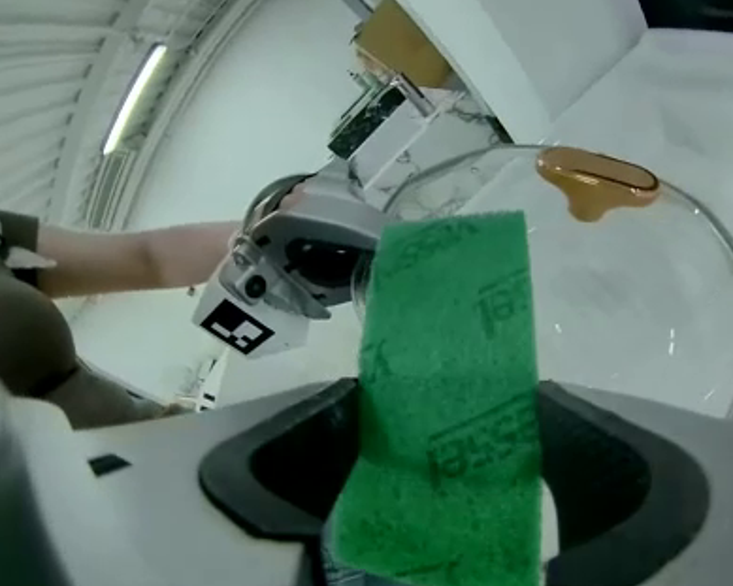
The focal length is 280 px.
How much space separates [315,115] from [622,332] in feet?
12.62

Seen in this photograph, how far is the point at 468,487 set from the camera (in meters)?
0.08

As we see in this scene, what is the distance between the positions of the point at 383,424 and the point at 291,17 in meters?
4.13

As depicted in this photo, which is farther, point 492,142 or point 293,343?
point 492,142

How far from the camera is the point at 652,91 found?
0.529 ft

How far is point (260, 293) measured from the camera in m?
0.22

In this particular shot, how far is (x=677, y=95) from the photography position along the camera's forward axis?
138 millimetres

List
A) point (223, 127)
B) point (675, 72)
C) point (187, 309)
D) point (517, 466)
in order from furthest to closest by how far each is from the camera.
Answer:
point (187, 309), point (223, 127), point (675, 72), point (517, 466)

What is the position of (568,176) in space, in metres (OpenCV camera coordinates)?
(0.109, -0.063, 0.121)

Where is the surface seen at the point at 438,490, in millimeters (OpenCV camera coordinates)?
(20, 65, 84)

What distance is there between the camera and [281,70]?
113.77 inches

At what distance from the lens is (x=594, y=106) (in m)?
0.22

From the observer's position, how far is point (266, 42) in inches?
105.94

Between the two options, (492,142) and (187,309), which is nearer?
(492,142)

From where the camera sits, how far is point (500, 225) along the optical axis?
0.10 m

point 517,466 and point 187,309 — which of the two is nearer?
point 517,466

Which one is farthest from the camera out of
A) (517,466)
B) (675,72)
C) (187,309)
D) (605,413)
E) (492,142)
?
(187,309)

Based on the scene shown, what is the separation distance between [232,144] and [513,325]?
14.059 ft

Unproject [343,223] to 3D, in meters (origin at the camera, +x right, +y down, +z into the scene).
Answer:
(-0.015, -0.043, 0.176)

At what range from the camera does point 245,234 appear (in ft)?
0.71

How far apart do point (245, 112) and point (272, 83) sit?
49.7 centimetres

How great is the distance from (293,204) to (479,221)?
12.9cm

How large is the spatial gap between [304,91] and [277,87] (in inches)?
13.53
